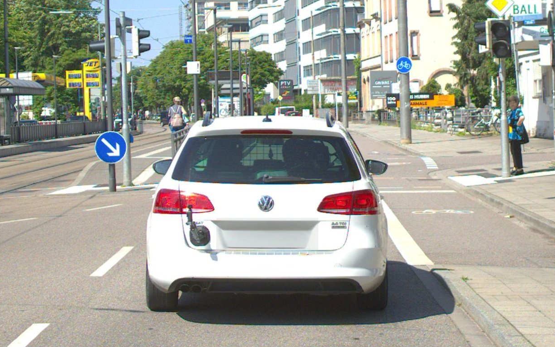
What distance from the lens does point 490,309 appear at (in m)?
11.0

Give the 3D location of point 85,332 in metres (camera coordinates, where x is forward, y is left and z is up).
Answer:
(10.55, 1.30, -1.07)

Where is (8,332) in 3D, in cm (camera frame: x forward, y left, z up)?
(1055, 183, -107)

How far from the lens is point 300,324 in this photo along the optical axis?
10802 mm

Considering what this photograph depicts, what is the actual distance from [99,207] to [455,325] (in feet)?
45.6

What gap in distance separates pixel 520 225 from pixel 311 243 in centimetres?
995

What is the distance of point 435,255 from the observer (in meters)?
15.7

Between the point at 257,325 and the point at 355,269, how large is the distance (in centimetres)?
102

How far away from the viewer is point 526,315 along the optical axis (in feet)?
35.1

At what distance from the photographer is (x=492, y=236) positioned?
59.8ft

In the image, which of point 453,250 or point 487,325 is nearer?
point 487,325

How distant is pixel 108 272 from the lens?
14235mm

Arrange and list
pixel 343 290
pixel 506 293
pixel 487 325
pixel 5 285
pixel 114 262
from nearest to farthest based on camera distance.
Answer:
pixel 343 290 → pixel 487 325 → pixel 506 293 → pixel 5 285 → pixel 114 262

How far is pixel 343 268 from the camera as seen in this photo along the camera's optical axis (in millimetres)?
10070

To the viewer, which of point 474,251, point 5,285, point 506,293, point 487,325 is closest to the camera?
point 487,325

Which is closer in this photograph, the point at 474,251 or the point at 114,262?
the point at 114,262

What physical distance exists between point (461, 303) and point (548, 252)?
4.46 metres

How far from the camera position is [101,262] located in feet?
49.6

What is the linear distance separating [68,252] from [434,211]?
24.4 ft

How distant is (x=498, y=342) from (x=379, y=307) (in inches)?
39.7

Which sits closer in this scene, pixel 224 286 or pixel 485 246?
pixel 224 286

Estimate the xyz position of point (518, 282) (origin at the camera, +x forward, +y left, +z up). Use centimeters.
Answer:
(1272, -198, -89)

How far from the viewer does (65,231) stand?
761 inches
